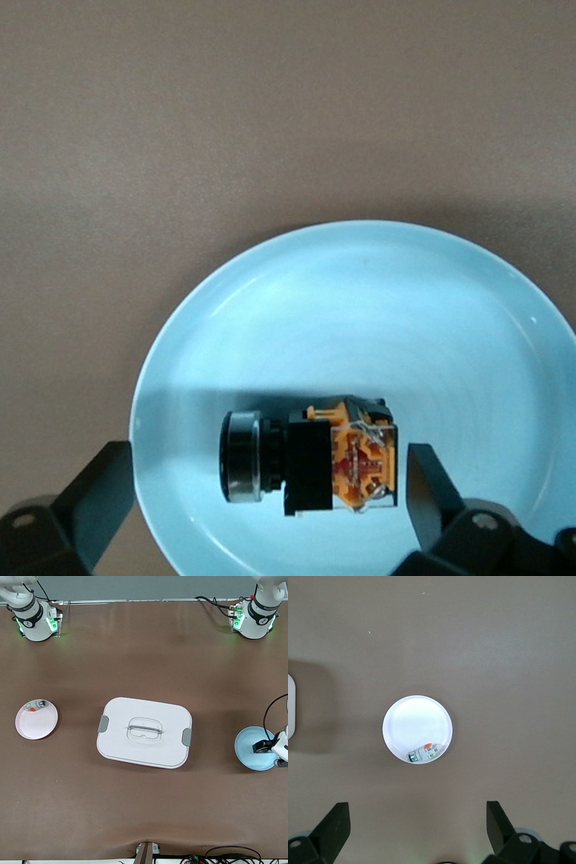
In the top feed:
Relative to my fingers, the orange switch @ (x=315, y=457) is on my right.
